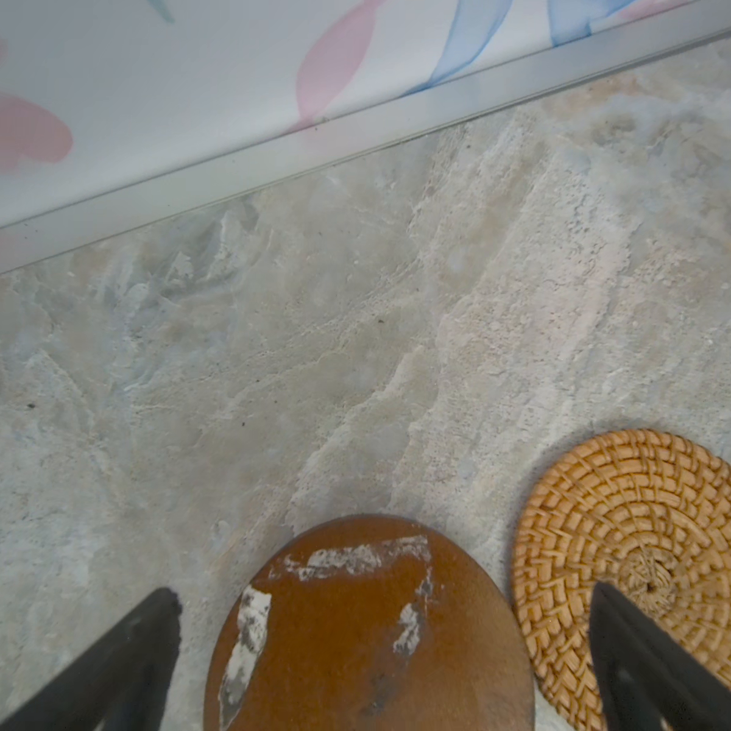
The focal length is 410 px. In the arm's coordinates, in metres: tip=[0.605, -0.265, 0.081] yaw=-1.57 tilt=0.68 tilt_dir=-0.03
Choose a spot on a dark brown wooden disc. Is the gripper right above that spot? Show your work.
Dark brown wooden disc: at (371, 633)
Where the gripper would land: (369, 564)
Error right in the picture ≈ 0.000 m
Error up in the picture ≈ -0.021 m
Picture right, in the arm's axes = (cos(yaw), sin(yaw)) = (cos(-1.57), sin(-1.57)) = (0.001, -1.000)
Picture up, in the arm's axes = (-sin(yaw), cos(yaw)) = (1.000, 0.001)
Move = error right * picture right + error up * picture up = 0.000 * (0.001, -1.000) + (-0.021) * (1.000, 0.001) = (-0.021, 0.000) m
Goal = tip + move = (0.605, -0.265) + (-0.021, 0.000) = (0.584, -0.265) m
Distance to move = sqrt((-0.021)^2 + 0.000^2) = 0.021 m
Lined up (within 0.02 m)? 0.021 >= 0.02, so no
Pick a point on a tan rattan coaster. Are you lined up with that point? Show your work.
Tan rattan coaster: at (643, 516)
Where the gripper would land: (369, 564)
Error right in the picture ≈ 0.104 m
Error up in the picture ≈ 0.014 m
Picture right, in the arm's axes = (cos(yaw), sin(yaw)) = (cos(-1.57), sin(-1.57)) = (0.001, -1.000)
Picture up, in the arm's axes = (-sin(yaw), cos(yaw)) = (1.000, 0.001)
Move = error right * picture right + error up * picture up = 0.104 * (0.001, -1.000) + 0.014 * (1.000, 0.001) = (0.014, -0.104) m
Goal = tip + move = (0.605, -0.265) + (0.014, -0.104) = (0.619, -0.369) m
Distance to move = sqrt(0.014^2 + (-0.104)^2) = 0.105 m
Lined up (within 0.02 m)? 0.105 >= 0.02, so no
